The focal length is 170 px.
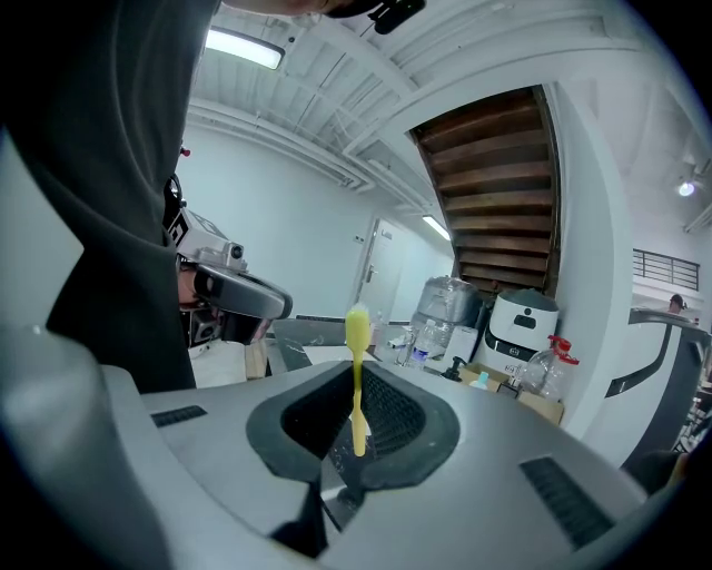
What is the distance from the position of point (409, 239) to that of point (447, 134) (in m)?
2.35

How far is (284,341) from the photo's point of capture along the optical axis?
0.60 m

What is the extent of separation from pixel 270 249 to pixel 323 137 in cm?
168.9

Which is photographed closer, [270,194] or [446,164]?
[446,164]

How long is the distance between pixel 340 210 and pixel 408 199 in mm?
1130

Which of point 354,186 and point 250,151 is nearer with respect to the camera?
point 250,151

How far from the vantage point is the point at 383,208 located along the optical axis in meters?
2.94

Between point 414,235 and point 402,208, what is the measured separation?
0.77 meters

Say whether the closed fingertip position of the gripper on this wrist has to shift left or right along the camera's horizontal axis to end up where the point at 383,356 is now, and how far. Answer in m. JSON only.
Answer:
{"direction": "right", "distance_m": 0.123}

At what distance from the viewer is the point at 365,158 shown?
2.03 metres

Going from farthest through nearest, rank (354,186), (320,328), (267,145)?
(354,186), (267,145), (320,328)

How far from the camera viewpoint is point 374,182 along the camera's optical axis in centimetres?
226.7

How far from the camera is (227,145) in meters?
1.48

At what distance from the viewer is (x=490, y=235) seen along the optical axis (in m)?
1.70

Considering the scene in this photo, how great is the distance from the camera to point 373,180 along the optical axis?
7.409ft

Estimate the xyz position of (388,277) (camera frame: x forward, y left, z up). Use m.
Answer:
(3.281, -0.615, 0.071)

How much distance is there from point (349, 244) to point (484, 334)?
219.8 cm

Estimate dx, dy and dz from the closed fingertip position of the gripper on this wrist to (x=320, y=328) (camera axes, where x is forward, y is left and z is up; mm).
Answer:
(748, 186, -198)

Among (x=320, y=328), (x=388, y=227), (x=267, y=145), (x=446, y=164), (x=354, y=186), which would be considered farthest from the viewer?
(x=388, y=227)

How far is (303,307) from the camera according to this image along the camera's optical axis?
8.028 feet

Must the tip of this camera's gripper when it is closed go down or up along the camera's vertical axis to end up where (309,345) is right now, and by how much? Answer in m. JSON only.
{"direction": "down", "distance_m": 0.207}

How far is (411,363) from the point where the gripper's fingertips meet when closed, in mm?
597

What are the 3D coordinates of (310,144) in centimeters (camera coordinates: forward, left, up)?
(170.0, 57.7, 169.6)

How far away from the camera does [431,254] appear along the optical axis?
3.91m

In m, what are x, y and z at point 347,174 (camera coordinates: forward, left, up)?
(2.168, 0.143, 1.534)

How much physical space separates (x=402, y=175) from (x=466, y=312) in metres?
2.11

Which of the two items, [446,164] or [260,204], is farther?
[260,204]
